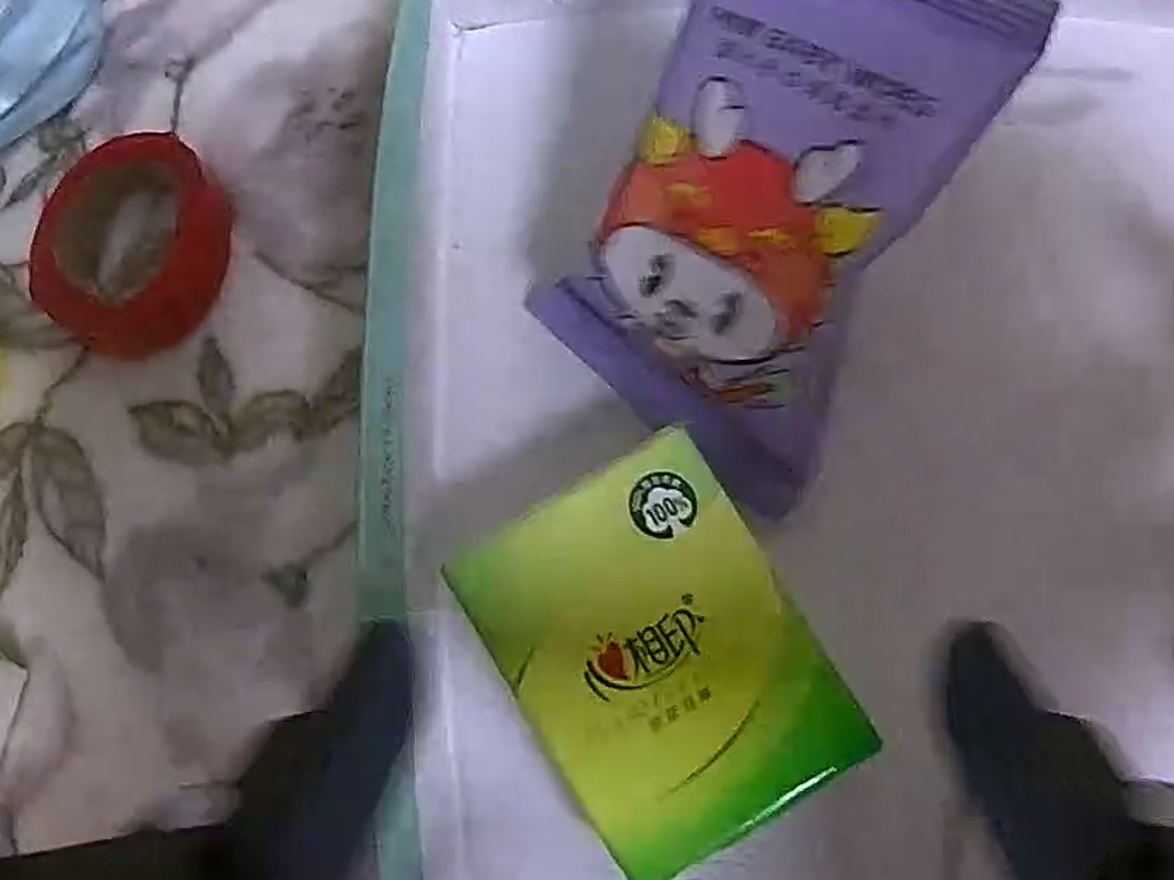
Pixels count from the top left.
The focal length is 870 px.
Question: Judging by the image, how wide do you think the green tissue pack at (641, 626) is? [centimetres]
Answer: Around 5 cm, I'd say.

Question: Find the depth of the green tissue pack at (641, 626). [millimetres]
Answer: Roughly 132 mm.

